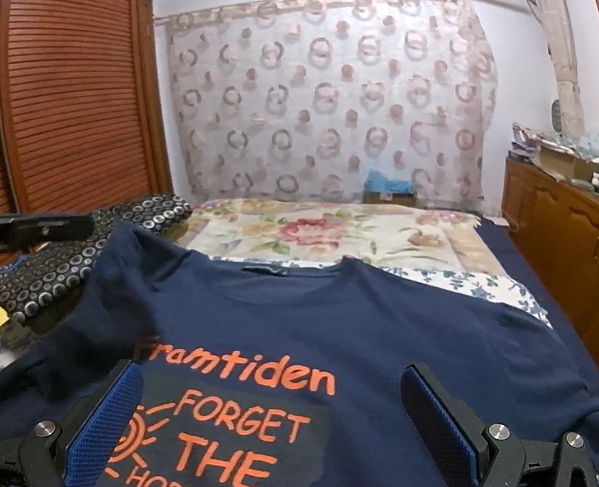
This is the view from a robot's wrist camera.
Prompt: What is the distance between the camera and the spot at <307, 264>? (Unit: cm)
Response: 40.8 centimeters

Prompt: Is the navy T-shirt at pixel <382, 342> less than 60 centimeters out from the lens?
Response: yep

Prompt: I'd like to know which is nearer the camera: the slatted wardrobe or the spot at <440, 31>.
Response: the slatted wardrobe

